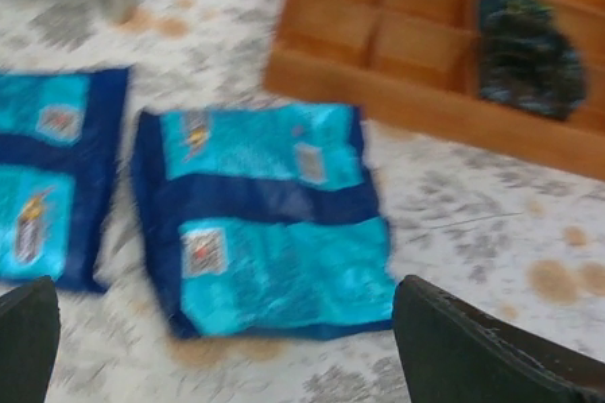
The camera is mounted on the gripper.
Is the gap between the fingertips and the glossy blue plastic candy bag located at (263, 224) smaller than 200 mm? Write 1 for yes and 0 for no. 0
